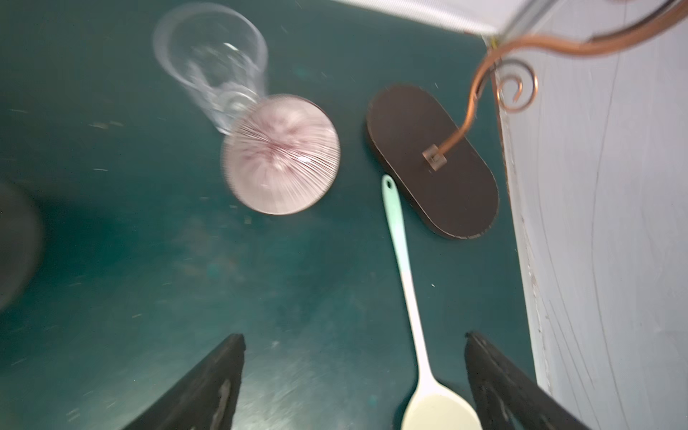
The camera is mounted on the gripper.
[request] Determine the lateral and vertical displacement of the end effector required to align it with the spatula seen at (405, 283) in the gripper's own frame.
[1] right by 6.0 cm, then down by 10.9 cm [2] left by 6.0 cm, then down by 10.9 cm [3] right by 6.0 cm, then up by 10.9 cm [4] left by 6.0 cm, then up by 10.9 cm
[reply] [1]
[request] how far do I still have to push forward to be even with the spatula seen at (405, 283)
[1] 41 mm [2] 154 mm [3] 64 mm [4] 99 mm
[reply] [2]
